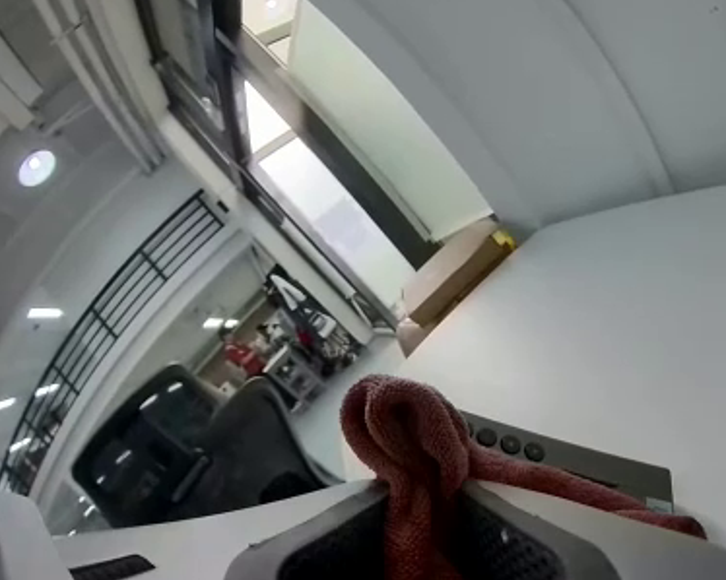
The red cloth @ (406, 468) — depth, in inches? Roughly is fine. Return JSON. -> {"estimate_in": 3}
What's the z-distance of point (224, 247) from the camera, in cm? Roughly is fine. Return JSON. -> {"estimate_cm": 429}
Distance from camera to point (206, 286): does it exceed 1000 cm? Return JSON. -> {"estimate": false}
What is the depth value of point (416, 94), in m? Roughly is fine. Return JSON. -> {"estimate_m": 0.58}
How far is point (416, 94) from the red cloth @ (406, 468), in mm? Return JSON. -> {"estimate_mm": 692}
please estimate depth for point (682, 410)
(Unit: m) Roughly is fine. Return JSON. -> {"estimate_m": 0.11}
